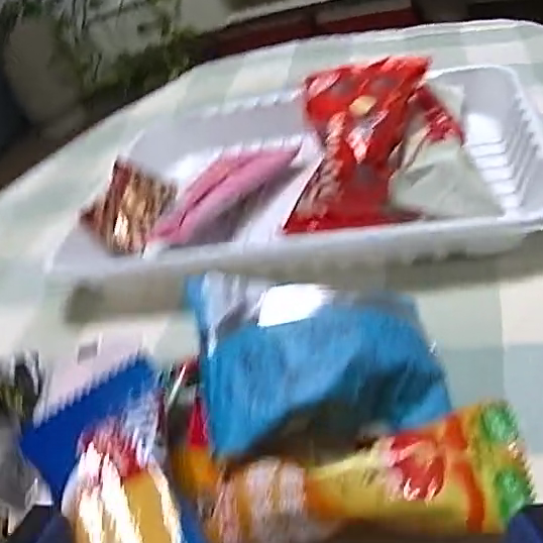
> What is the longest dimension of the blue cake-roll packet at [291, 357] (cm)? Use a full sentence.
At full length, the blue cake-roll packet at [291, 357] measures close to 7.8cm.
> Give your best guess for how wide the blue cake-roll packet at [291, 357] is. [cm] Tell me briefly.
The width of the blue cake-roll packet at [291, 357] is 5.6cm.
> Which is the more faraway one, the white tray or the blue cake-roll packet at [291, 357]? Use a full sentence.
Of the white tray and the blue cake-roll packet at [291, 357], the camera is farther from the white tray.
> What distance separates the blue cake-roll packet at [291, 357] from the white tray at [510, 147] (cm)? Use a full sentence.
Measured point to point, the blue cake-roll packet at [291, 357] and the white tray at [510, 147] are 22.2cm apart.
